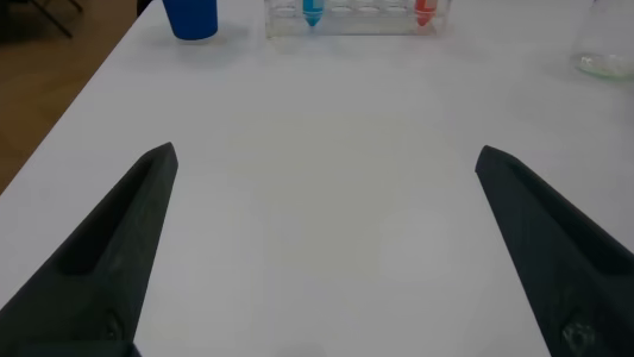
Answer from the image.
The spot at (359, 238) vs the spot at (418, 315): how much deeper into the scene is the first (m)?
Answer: Estimated 0.039 m.
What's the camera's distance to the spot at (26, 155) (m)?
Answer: Approximately 1.379 m.
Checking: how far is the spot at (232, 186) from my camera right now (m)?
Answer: 0.310 m, roughly.
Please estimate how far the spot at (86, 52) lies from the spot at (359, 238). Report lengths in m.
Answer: About 2.228 m, straight-line.
